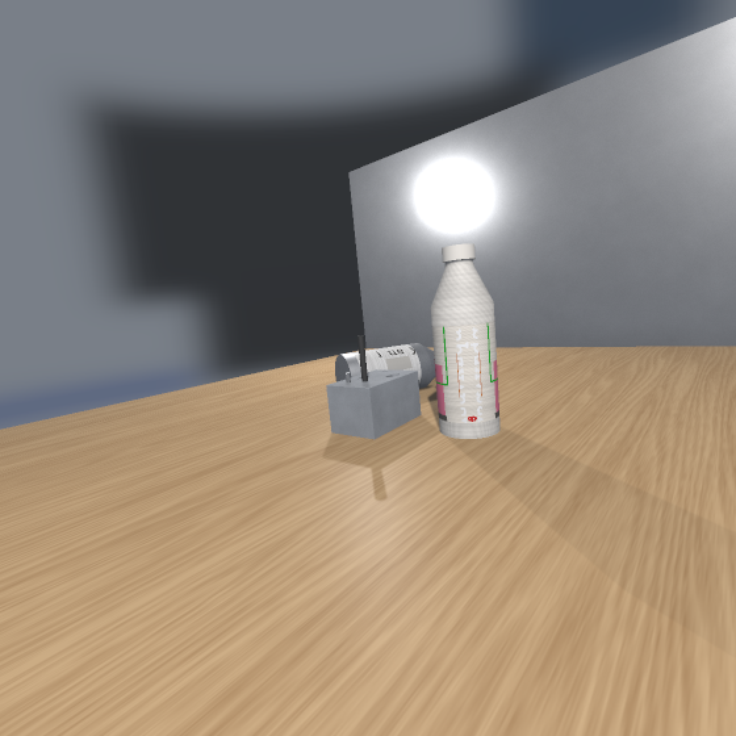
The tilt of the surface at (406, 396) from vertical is 0°.
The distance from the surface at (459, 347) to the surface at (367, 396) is 9.9 cm.
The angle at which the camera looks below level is 9°.
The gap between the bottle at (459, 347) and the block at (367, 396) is 4.3 cm.
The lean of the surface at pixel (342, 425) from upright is 0°.
